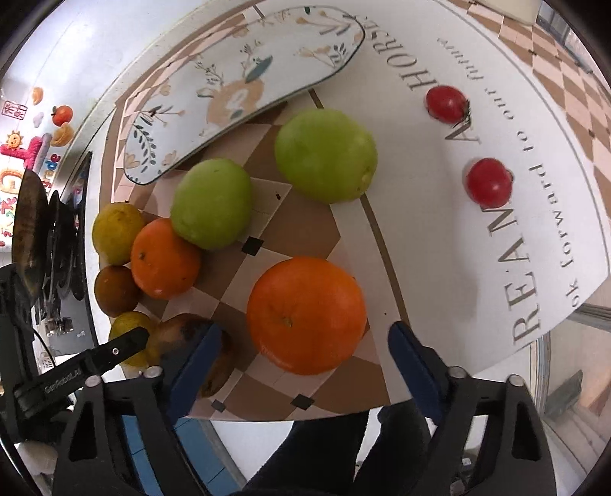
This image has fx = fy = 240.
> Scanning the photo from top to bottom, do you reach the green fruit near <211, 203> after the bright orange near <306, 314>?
no
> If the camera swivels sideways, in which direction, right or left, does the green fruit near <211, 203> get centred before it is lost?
left
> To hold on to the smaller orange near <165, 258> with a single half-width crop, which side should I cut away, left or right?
right
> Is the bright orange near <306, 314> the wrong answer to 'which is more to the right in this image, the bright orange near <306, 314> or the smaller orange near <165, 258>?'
no
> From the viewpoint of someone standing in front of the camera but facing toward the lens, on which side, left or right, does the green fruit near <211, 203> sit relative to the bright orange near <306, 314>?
right
